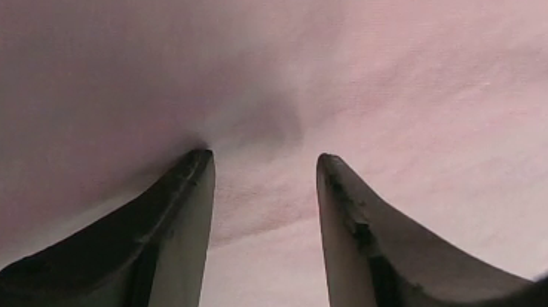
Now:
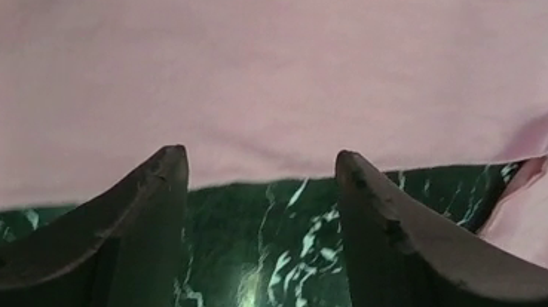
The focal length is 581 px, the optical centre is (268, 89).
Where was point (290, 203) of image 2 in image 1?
out of view
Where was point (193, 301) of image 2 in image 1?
out of view
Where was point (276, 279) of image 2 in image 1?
out of view
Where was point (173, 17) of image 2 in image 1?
out of view
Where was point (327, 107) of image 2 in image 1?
out of view
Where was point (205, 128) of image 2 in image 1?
out of view
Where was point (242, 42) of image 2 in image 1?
out of view
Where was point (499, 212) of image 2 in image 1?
out of view
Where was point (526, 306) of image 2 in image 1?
on the gripper
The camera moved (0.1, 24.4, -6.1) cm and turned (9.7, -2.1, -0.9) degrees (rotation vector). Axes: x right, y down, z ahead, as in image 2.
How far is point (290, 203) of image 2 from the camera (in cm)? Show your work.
Same point in image 1: out of view, so can't triangulate
Estimated depth: about 32.8 cm
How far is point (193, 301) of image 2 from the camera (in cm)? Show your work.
Same point in image 1: out of view, so can't triangulate
Estimated depth: about 31.8 cm
